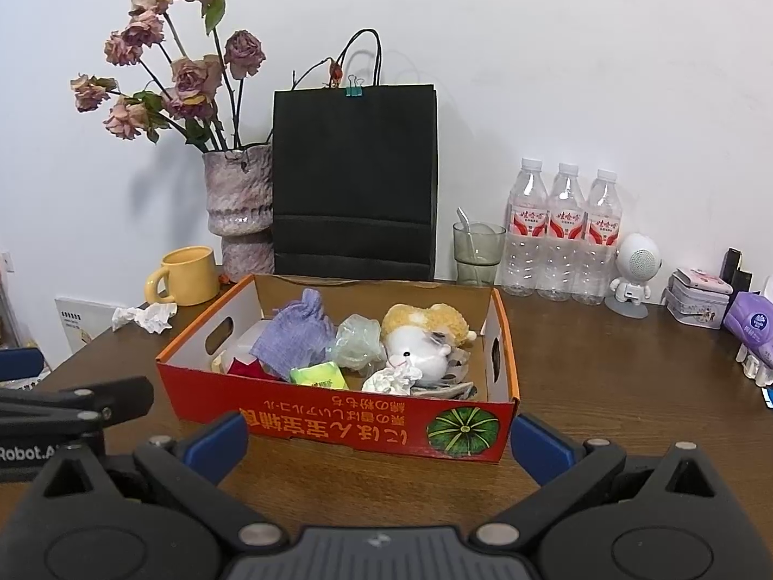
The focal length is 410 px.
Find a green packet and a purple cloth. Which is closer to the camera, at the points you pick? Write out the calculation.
Green packet: pixel (326, 375), depth ≈ 39.1 cm
Purple cloth: pixel (296, 336), depth ≈ 44.0 cm
Depths: 39.1 < 44.0
Closer to the camera: green packet
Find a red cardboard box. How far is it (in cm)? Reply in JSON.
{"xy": [471, 430], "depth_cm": 31.6}
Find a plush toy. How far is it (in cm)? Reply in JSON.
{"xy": [444, 319], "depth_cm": 46.5}
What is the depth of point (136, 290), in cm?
93.1
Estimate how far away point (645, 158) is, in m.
0.53
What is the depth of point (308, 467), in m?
0.33
